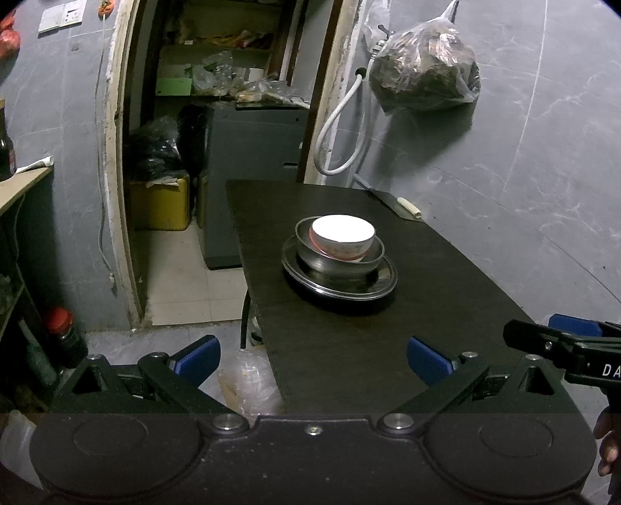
(1) Along the viewing direction, how far away is the steel plate near x=342, y=284?
Solution: 36.6 cm
(2) How far is the filled plastic bag near x=425, y=68 from me, looking through this camera?
Solution: 47.6 cm
(3) Now find how far the filled plastic bag near x=425, y=68 is from the steel bowl near x=337, y=263.
Solution: 47.8 cm
